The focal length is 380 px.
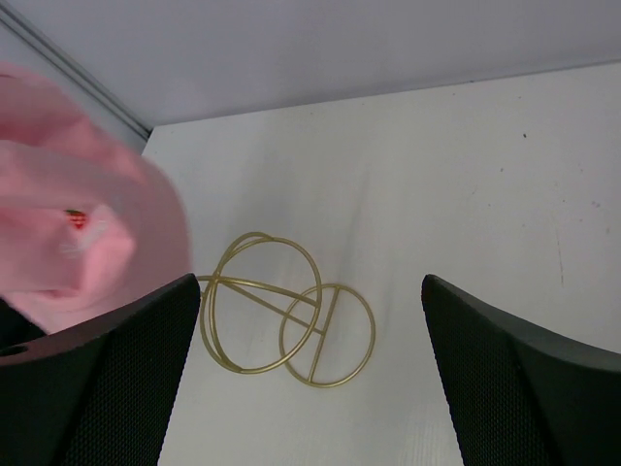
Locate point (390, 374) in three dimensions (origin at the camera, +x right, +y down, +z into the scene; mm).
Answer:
(102, 181, 470)

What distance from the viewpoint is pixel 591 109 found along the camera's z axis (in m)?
0.52

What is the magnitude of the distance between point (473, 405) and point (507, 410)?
19 mm

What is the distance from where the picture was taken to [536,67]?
58.5 centimetres

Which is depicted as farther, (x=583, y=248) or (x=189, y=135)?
(x=189, y=135)

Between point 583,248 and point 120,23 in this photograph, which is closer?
point 583,248

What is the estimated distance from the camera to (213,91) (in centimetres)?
80.7

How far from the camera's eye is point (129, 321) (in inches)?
3.70

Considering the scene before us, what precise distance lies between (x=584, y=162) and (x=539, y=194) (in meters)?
0.07

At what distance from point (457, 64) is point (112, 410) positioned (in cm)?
67.9

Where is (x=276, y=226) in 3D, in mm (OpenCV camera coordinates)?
(-58, -7, 659)

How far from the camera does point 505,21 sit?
1.755 ft

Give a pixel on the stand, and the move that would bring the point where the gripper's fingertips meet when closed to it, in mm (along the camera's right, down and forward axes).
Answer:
(280, 316), offset (-43, 114, 428)

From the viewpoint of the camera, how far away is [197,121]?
90.8 cm

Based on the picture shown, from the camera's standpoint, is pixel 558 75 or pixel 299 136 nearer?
pixel 558 75

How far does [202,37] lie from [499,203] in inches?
22.63

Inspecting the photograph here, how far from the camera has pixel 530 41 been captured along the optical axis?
21.79 inches

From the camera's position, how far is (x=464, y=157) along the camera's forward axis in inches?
22.12

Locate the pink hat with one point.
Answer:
(78, 243)
